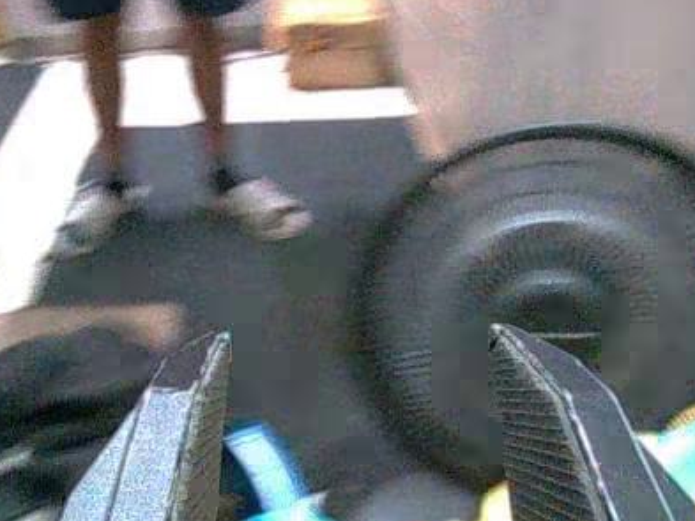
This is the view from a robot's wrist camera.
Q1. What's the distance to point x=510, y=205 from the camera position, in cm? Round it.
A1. 58 cm

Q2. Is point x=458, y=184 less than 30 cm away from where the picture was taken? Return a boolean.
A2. False

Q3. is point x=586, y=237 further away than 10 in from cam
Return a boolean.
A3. True

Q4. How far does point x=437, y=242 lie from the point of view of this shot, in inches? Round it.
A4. 23 in

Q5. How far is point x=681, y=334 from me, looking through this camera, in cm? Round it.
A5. 59 cm

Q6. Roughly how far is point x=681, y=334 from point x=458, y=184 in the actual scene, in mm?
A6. 211 mm

